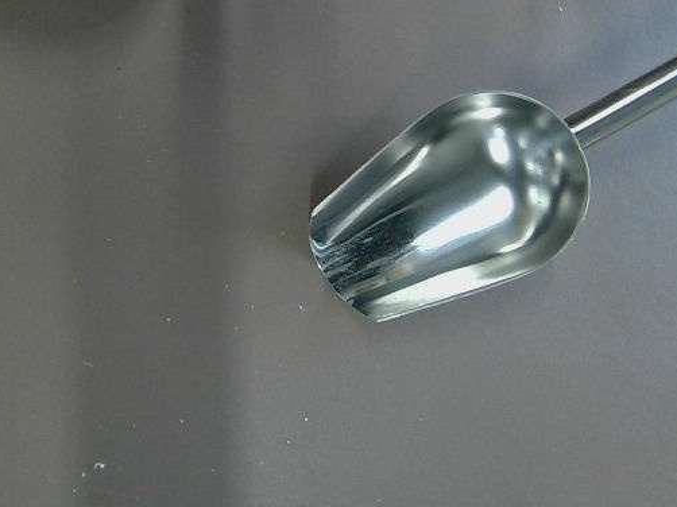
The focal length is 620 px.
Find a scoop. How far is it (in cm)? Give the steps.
Position in the image: (457, 204)
Endpoints: (509, 92), (563, 248)
Size in the image = √((563 - 509)² + (248 - 92)²) = 165 px
Real size ≈ 8.5 cm
Depth = focal length × real size / size in the image = 620 × 8.5 / 165 = 31.9 cm
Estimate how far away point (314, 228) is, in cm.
34.0
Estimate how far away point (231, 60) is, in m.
0.354
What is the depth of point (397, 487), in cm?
35.0
